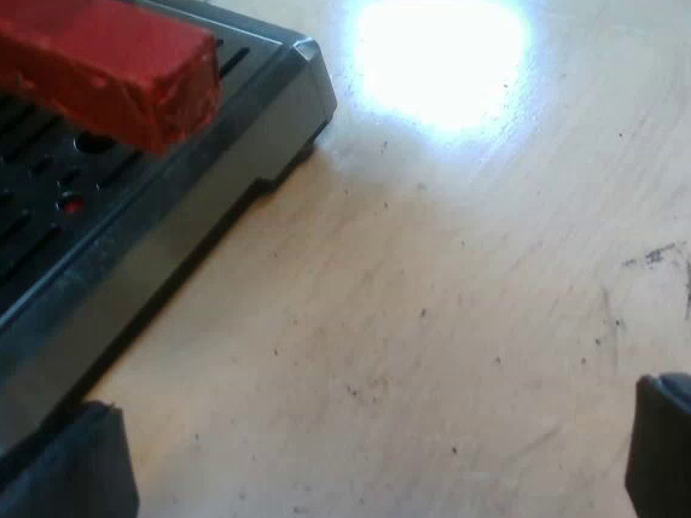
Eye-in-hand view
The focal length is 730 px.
**Question:** What's the z-distance of pixel x=27, y=152 from the camera? Tell me briefly.
**Answer:** Pixel x=27, y=152 sits 31.9 centimeters from the camera.

**Question:** Need depth of pixel x=687, y=202 from the camera. Tell me briefly.
**Answer:** Along the camera's viewing axis, pixel x=687, y=202 is 37.7 centimeters out.

**Question:** Looking at this photo, what's the depth of pixel x=498, y=112? Tell me briefly.
**Answer:** Judging by eye, pixel x=498, y=112 is 42.7 centimeters from the camera.

**Question:** Which one is less deep in the scene, pixel x=228, y=221 or pixel x=254, y=344? Use a full sentence.
**Answer:** Between pixel x=228, y=221 and pixel x=254, y=344, the one closer to the camera is pixel x=254, y=344.

**Question:** How far is the bare tabletop at x=464, y=332 from where the picture was taken? Use a full sentence.
**Answer:** The distance from the camera to the bare tabletop at x=464, y=332 comes out to 32.3 centimeters.

